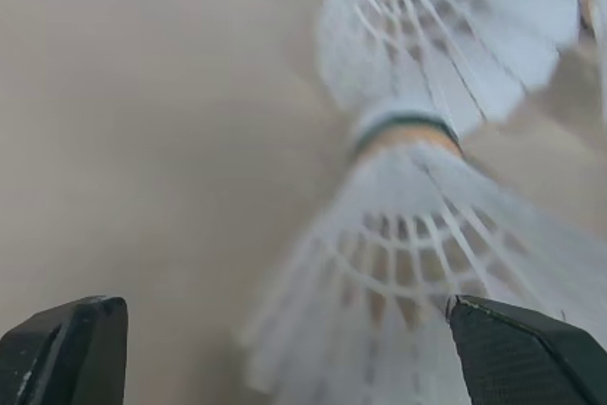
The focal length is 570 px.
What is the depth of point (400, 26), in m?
0.171
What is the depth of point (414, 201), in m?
0.134
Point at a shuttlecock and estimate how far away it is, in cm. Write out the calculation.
Pixel: (453, 6)
Edge pixels: (319, 21), (578, 21)
Size in pixels = 578 − 319 = 259 px
Actual size ≈ 7.8 cm
Distance from the camera = focal length × actual size ÷ size in pixels = 570 × 7.8 ÷ 259 = 17.2 cm
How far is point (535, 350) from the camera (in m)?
0.074
